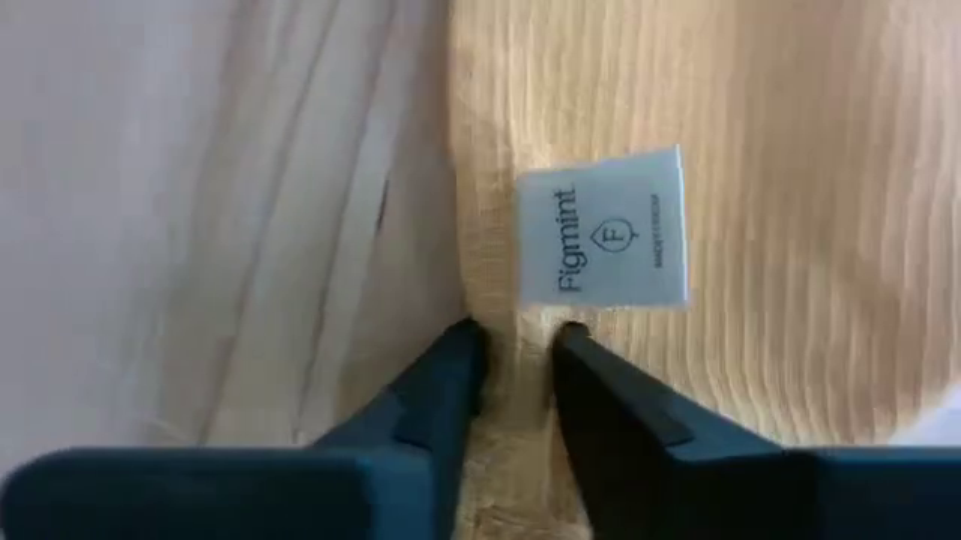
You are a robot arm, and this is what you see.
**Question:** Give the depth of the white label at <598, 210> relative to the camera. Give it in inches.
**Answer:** 4.0

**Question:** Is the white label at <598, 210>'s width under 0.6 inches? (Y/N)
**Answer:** N

